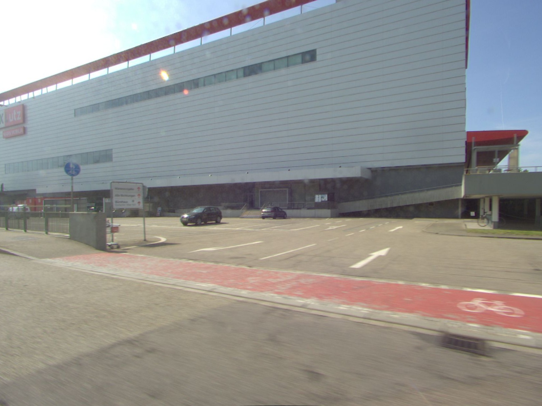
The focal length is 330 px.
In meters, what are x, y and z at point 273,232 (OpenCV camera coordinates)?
(0.19, 1.78, 21.02)

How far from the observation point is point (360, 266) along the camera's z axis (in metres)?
8.89

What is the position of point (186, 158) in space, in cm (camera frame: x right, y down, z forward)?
(-1463, -742, 5784)

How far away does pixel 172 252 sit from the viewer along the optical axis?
11.4 meters

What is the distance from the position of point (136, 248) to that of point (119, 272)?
501cm

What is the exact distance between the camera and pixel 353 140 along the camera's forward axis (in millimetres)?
43273

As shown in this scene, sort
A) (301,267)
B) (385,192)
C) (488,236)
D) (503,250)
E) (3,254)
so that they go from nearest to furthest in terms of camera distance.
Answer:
(301,267)
(3,254)
(503,250)
(488,236)
(385,192)

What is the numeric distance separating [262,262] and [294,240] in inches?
239

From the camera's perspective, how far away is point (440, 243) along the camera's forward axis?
1433 cm

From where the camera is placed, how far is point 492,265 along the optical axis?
8.80 m

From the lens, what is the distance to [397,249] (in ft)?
40.1

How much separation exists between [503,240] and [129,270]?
56.0ft

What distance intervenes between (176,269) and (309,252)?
16.5 ft

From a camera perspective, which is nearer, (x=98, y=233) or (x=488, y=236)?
(x=98, y=233)

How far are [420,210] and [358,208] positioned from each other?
7.22 metres

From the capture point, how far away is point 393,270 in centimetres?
829

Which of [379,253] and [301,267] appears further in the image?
[379,253]

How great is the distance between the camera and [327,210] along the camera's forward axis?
40.1 m

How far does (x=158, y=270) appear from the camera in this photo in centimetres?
805

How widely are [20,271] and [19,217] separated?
11408mm

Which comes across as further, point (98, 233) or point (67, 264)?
point (98, 233)

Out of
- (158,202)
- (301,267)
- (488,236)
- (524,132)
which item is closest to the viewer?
(301,267)

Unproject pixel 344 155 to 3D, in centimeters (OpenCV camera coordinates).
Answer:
(972, -601, 4379)
